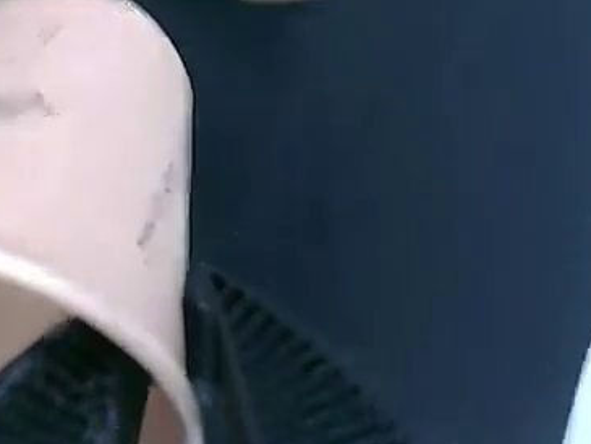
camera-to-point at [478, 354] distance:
46.5cm.
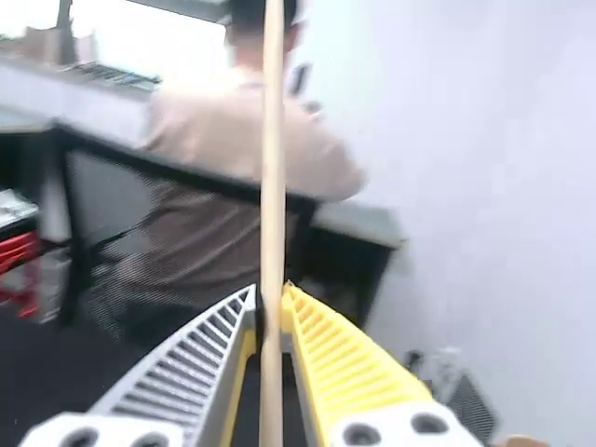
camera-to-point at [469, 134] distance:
153.4cm.
